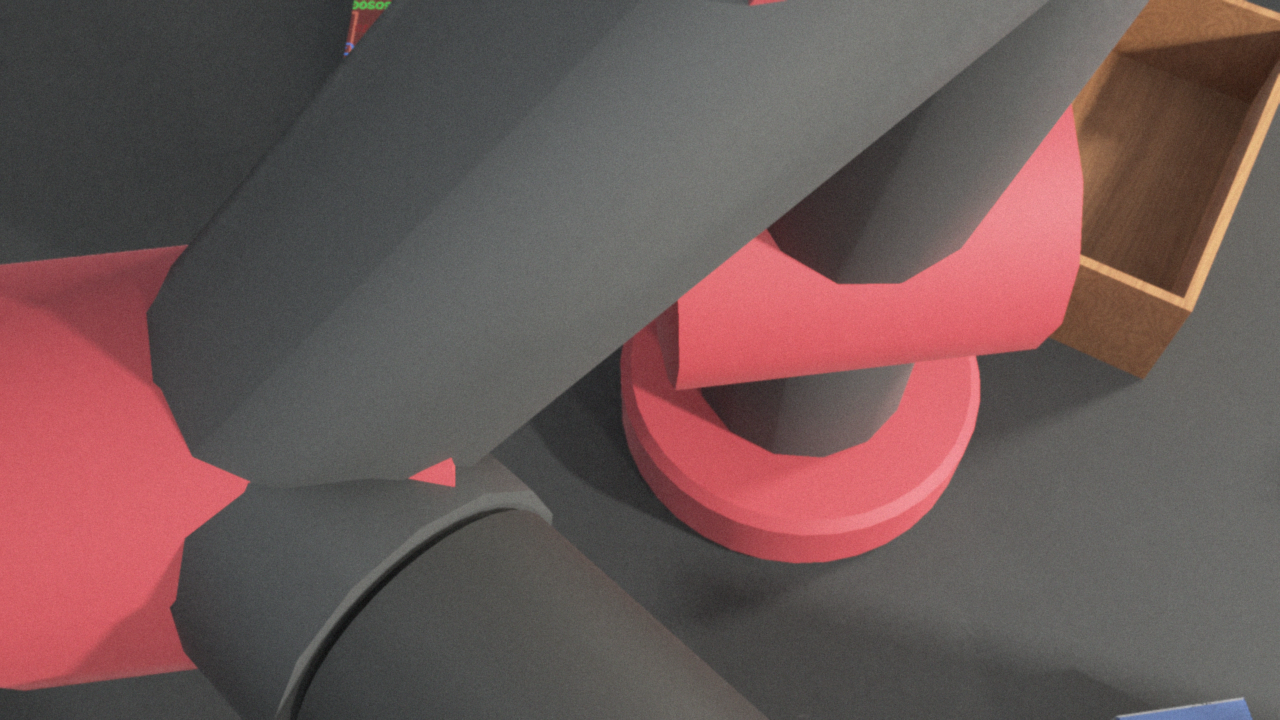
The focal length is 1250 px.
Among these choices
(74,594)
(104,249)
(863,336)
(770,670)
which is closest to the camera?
(74,594)

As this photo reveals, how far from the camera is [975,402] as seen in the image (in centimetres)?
46.4

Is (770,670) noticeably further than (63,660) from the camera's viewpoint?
Yes

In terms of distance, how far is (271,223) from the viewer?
9.29 inches

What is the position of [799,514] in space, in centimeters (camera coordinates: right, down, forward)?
(5.6, 5.4, 43.9)

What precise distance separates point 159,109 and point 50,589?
1.223 feet

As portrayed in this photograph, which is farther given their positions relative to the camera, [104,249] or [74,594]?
[104,249]

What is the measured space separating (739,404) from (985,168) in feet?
0.580

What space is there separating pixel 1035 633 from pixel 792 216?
0.222 metres

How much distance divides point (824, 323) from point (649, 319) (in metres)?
0.121

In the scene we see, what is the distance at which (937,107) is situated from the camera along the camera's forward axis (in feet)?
0.793

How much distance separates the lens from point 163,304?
0.262 m

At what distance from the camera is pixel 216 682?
0.269 metres

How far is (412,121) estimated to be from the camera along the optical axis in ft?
0.692

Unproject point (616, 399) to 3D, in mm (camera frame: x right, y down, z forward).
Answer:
(-9, 16, 502)

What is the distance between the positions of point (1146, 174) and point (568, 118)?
1.414 feet

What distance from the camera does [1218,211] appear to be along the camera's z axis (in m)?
0.493

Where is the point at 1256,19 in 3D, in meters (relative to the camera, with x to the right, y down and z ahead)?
(0.267, -0.148, 0.540)

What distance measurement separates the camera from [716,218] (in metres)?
0.211

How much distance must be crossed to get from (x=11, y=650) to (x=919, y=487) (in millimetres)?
294

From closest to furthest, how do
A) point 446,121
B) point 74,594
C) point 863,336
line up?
point 446,121
point 74,594
point 863,336

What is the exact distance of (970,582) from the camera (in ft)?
1.519
